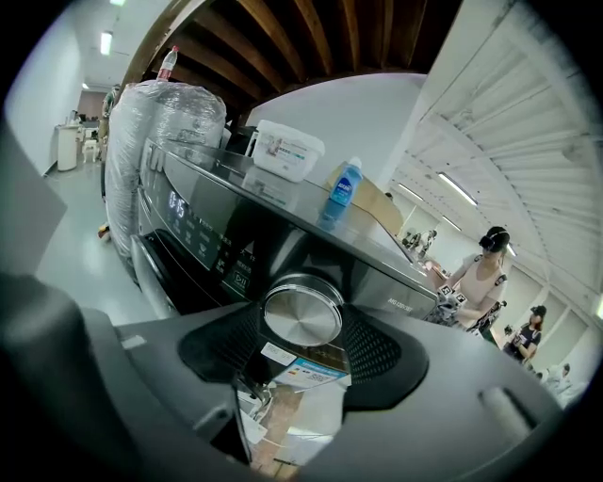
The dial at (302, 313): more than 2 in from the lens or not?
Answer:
yes
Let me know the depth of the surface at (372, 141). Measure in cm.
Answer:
118.1 cm
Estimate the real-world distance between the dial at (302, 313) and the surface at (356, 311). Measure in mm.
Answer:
37 mm
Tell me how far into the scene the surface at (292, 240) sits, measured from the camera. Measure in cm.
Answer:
10.2 cm
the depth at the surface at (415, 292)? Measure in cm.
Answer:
8.8 cm
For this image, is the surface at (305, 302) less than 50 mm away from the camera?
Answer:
no
